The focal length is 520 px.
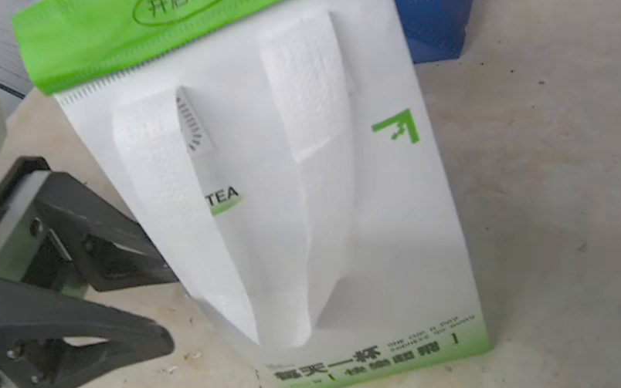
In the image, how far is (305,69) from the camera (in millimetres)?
160

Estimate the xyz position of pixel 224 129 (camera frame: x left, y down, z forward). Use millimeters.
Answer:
(30, -20, 171)

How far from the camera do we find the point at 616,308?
32.0cm

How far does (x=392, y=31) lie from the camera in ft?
0.530

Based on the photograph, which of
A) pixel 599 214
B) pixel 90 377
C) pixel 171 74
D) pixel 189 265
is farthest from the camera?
pixel 599 214

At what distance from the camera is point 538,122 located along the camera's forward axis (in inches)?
15.29

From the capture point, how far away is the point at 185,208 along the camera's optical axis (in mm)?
176

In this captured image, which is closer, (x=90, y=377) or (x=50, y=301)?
(x=50, y=301)

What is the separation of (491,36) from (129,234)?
336 millimetres

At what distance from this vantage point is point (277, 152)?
0.583 feet

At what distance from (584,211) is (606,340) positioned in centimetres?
7.2

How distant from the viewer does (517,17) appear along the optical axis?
0.437m

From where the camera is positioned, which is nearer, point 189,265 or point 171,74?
point 171,74

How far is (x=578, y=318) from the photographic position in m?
0.324

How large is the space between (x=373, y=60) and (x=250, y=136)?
46 mm

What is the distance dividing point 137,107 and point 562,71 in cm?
34.2

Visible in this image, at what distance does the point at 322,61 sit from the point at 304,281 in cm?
9.1

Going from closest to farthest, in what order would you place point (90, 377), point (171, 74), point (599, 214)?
point (171, 74), point (90, 377), point (599, 214)

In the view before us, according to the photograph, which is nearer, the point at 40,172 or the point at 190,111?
the point at 190,111

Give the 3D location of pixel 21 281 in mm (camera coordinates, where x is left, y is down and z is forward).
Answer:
(127, 36, 216)

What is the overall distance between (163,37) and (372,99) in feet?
0.237

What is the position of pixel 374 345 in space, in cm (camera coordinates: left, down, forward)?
(-3.0, 7.3, 29.8)

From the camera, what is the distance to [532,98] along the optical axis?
39.8 centimetres
